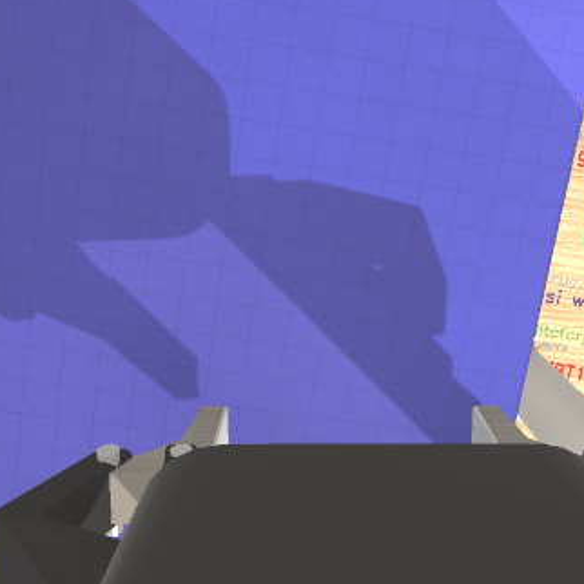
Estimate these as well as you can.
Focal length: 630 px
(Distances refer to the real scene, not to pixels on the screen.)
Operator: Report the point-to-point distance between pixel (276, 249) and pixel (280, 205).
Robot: ~0.011m
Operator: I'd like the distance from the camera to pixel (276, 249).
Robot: ~0.159m
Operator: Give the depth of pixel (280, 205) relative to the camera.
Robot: ~0.156m
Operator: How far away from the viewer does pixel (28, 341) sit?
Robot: ~0.166m
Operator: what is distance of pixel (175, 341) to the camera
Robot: ~0.166m
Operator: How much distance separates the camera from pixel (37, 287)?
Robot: ~0.162m
